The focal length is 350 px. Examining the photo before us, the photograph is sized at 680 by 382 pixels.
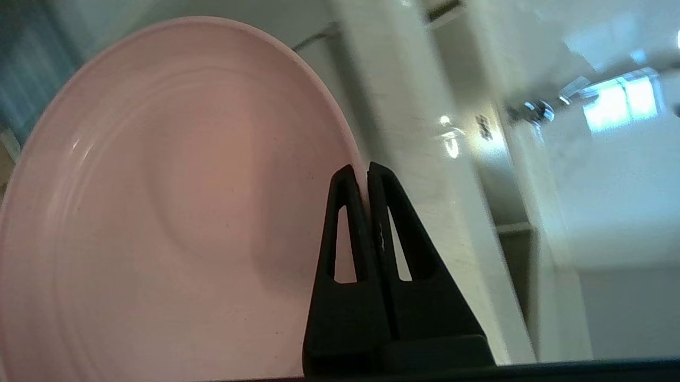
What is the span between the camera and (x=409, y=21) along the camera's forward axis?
31.6 cm

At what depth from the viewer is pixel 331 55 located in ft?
1.10

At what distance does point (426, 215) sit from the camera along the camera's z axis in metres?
0.30

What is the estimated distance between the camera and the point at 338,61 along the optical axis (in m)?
0.33
